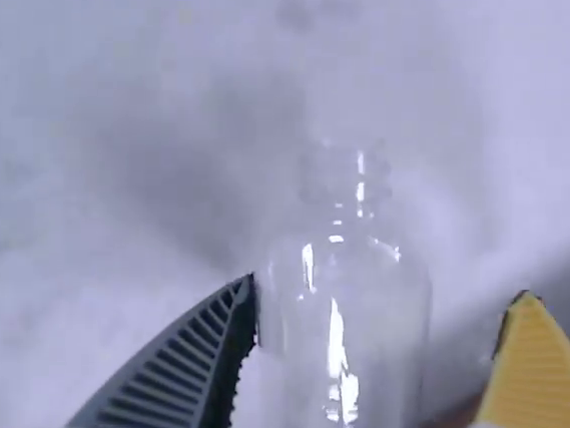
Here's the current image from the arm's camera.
Need depth of the point at (x=449, y=248) from the camera.
1: 15 centimetres
2: 5 centimetres
3: 8 centimetres
-> 1
Find which of the point at (x=199, y=385) and the point at (x=555, y=306) lies farther from the camera.
1: the point at (x=555, y=306)
2: the point at (x=199, y=385)
-> 1
Which of the point at (x=434, y=427) and the point at (x=84, y=244) is at the front, depth-wise?
1: the point at (x=84, y=244)
2: the point at (x=434, y=427)
-> 1
